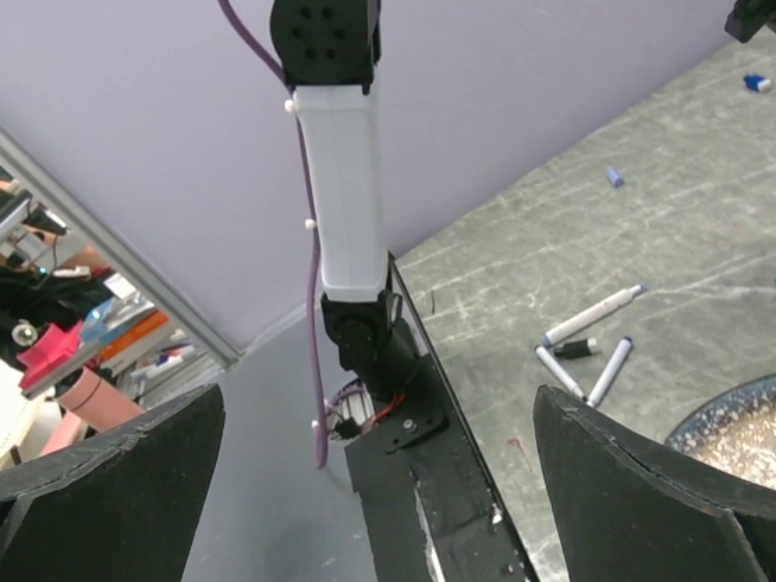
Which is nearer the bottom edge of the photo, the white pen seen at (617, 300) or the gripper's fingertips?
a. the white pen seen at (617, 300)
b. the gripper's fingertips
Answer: b
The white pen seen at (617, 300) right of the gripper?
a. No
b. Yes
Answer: b
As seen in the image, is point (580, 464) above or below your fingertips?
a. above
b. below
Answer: b
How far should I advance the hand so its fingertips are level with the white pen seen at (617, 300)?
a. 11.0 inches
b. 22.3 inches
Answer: a
